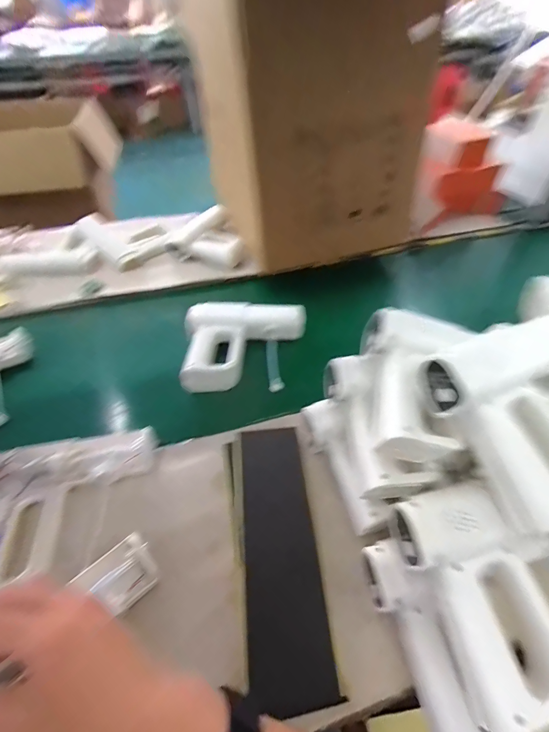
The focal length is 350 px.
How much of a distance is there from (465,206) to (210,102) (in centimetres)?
83.1

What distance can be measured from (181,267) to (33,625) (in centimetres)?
78.3

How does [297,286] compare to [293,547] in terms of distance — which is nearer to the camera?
[293,547]

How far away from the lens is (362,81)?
0.627 metres

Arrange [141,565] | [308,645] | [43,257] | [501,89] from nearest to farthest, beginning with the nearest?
1. [141,565]
2. [308,645]
3. [43,257]
4. [501,89]

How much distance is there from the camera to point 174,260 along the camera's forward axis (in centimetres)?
85.9

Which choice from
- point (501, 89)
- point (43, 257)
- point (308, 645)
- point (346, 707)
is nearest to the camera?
point (346, 707)

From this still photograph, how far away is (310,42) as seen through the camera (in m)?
0.568

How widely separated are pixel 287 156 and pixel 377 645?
2.430 ft

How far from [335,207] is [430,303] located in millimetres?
599

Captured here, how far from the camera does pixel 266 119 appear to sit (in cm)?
59.1

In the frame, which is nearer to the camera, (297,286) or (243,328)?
(243,328)

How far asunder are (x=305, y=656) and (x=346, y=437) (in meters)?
0.444

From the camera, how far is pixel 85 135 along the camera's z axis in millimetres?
1184

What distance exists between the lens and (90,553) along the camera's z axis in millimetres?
423

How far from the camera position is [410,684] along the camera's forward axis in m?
0.360

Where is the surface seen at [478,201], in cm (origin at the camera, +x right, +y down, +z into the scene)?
(64.6, -52.0, 112.0)

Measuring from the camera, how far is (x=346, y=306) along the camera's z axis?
98.4 centimetres

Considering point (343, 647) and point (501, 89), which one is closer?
point (343, 647)

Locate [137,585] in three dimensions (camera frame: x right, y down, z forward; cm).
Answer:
(-15.2, 24.3, 39.2)

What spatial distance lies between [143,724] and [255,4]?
76.7 cm

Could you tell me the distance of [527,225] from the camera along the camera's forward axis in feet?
3.090

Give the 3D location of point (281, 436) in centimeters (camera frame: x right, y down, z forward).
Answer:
(1.4, 13.0, 65.0)
